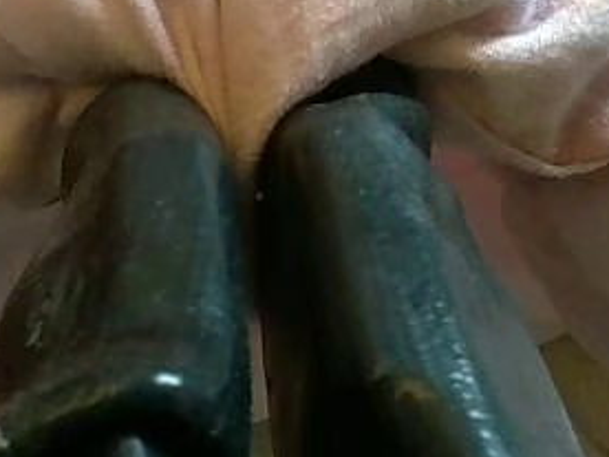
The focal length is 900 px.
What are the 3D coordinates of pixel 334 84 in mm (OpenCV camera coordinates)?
(3, -14, 83)

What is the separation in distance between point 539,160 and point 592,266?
0.024m

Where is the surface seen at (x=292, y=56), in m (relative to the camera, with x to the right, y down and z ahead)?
(-0.001, -0.016, 0.080)

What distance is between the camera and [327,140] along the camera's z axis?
7.4 centimetres

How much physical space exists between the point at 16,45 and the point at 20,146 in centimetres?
1.2

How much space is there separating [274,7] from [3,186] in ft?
0.123

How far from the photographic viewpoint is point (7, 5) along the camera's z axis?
0.087 meters

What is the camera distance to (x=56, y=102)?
0.095 meters

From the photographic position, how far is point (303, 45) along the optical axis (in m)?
0.080

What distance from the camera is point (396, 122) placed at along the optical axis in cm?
7.8

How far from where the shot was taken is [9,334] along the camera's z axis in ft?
0.223

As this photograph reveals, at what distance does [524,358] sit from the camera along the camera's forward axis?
0.067 meters

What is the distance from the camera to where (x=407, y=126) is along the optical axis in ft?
0.261

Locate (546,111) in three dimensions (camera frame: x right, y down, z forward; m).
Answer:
(0.025, -0.012, 0.093)

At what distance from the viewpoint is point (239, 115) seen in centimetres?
8.4
